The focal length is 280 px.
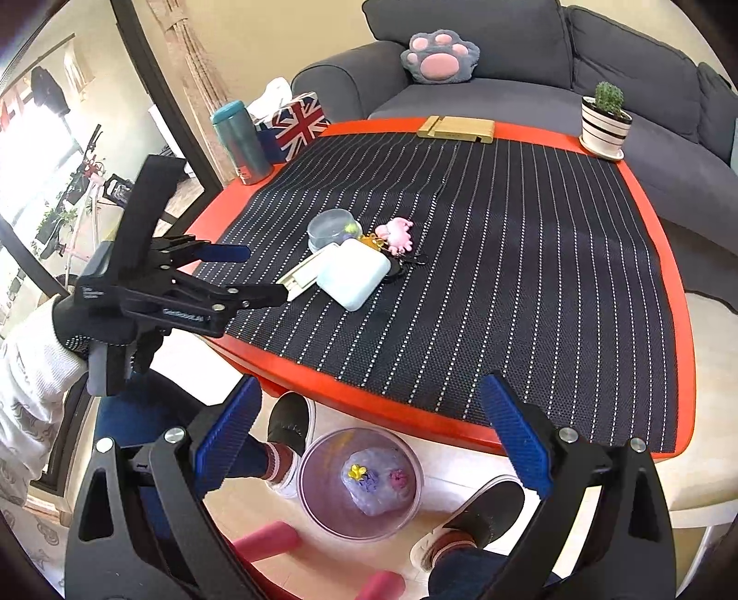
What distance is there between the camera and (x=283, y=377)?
224 mm

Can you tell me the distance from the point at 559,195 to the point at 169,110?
1.745 m

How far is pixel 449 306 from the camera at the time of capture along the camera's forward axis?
22.8cm

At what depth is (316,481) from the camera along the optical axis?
0.443 meters

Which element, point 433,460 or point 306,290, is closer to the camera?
point 306,290

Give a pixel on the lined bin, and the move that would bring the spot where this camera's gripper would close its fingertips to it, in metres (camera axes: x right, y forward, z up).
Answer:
(360, 479), offset (-0.021, 0.385, -0.346)

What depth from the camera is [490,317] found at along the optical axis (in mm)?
213

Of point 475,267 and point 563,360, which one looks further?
point 475,267

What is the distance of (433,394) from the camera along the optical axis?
0.618 ft

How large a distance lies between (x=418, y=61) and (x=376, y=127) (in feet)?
1.851

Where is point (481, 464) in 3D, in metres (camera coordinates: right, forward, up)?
(0.250, 0.520, -0.370)

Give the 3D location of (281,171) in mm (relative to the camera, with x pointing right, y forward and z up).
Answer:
(-158, 457, 228)

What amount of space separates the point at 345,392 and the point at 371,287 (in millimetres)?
89

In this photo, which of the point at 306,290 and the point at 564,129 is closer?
the point at 306,290

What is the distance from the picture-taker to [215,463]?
0.067 metres

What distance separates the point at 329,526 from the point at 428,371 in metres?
0.366

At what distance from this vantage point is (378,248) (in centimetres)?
27.5

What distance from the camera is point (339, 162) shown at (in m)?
0.419
